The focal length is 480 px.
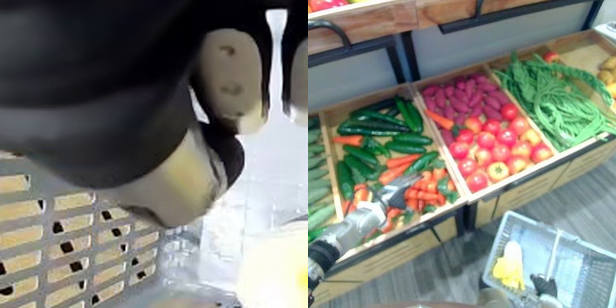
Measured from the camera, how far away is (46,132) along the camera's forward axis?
0.068 meters

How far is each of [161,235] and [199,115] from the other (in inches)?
5.22

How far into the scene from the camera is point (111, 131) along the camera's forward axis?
0.225 feet

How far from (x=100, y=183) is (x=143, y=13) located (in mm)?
36

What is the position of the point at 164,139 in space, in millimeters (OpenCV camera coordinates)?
(2, -2, 78)

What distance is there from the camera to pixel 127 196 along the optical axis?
0.308 feet

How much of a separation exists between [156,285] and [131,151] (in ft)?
1.014

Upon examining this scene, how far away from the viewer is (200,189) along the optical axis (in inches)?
4.05

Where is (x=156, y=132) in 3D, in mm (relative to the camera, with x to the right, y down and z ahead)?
(1, -3, 74)

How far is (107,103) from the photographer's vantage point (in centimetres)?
6.6

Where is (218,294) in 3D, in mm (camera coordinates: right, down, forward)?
(49, 106, 360)

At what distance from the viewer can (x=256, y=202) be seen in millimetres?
357

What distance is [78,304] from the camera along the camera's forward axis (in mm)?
315

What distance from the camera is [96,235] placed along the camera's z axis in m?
0.314

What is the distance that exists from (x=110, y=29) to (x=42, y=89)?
0.47 inches

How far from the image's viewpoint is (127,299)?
13.39 inches
